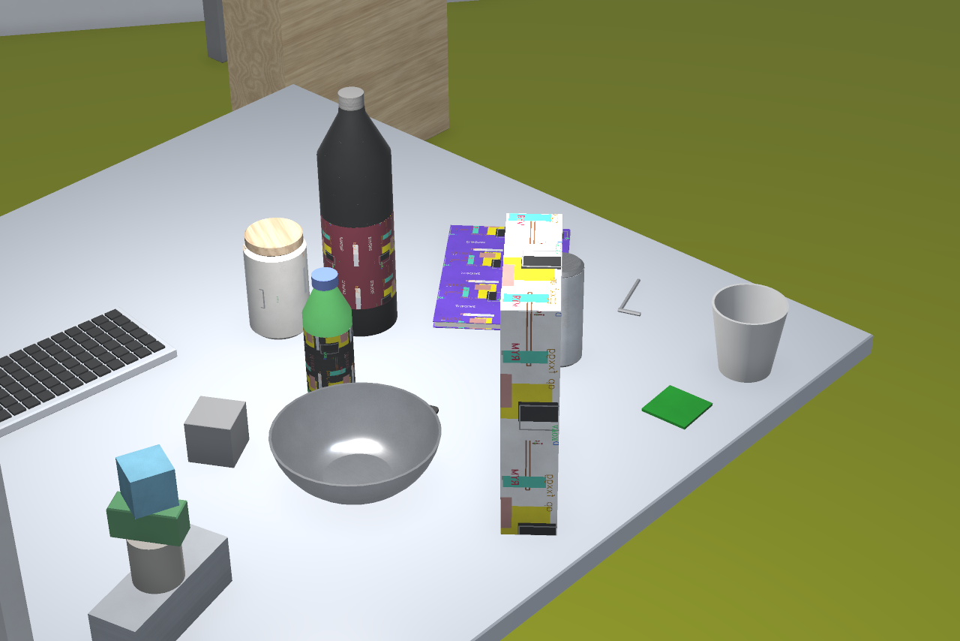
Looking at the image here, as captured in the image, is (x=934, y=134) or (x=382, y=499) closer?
(x=382, y=499)

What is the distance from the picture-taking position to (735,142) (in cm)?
422.0

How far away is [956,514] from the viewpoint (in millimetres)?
3111

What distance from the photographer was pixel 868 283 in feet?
12.197

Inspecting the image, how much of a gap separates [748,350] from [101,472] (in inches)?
29.58

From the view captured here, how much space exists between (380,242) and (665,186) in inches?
75.67

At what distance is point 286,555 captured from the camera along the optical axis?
193.7 cm

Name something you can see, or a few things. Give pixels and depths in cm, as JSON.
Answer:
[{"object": "hex key", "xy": [626, 300], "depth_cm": 233.4}, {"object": "block", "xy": [147, 481], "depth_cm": 173.5}]

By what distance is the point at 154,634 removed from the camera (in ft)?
5.871

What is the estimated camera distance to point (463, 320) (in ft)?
7.508

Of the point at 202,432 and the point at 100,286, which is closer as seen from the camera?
the point at 202,432

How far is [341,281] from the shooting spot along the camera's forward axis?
7.345 ft

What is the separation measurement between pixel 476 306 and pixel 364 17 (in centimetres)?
174.5

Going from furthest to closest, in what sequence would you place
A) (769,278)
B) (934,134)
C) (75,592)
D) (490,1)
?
(490,1) > (934,134) > (769,278) > (75,592)

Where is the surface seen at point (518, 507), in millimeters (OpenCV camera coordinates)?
(41, 196, 1941)

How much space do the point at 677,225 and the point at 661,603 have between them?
1.184 meters

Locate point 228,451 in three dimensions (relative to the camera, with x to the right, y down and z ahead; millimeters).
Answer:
(-279, 145, 2049)

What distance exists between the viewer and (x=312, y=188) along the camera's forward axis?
2.590 meters
